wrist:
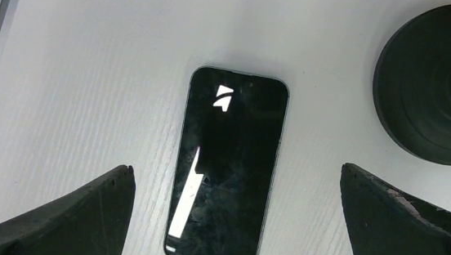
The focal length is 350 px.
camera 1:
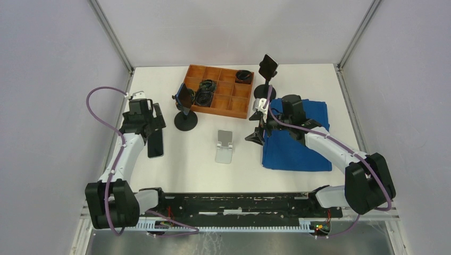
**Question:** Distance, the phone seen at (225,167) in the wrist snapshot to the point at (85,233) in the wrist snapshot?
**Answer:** 158 millimeters.

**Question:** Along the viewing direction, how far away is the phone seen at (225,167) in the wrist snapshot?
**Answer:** 255 millimeters.

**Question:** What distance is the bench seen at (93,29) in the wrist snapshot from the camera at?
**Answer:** 264 millimeters.

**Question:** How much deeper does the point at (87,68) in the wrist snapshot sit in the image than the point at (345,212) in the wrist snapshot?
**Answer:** 130 millimeters.

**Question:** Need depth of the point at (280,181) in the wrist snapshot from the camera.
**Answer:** 260 millimeters.

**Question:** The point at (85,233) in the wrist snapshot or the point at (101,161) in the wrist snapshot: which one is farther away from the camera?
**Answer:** The point at (101,161) in the wrist snapshot.

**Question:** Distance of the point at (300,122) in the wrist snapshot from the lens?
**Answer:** 256 millimeters.

